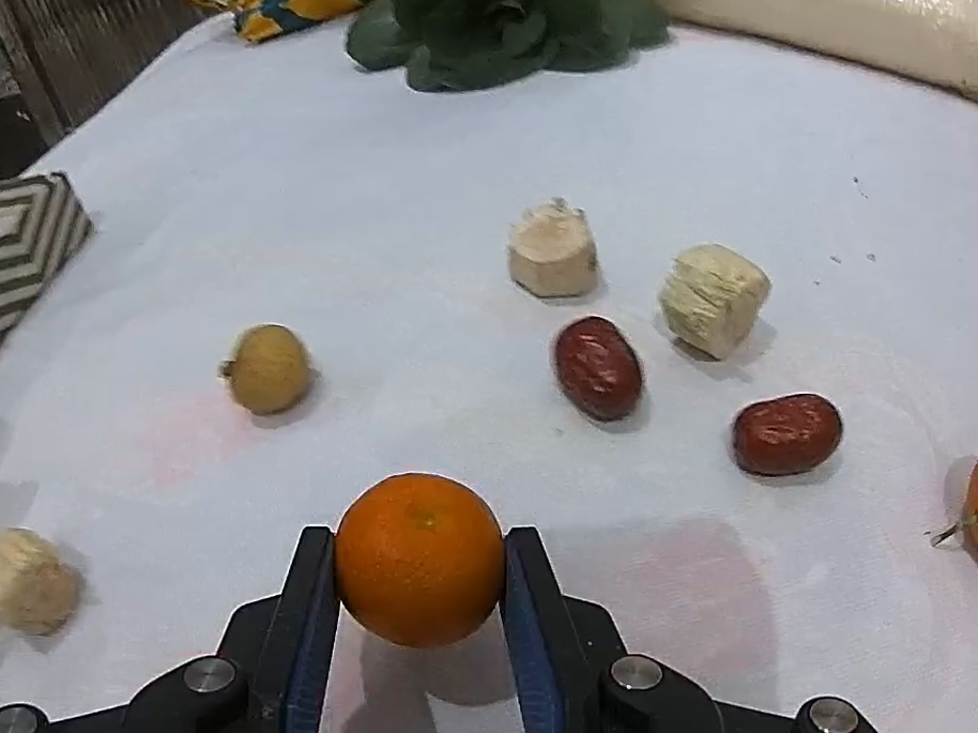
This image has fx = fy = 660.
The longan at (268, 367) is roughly 2.5 cm across.
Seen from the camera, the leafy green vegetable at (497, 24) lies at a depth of 32.1 cm.
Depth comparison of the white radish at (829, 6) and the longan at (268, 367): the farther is the white radish.
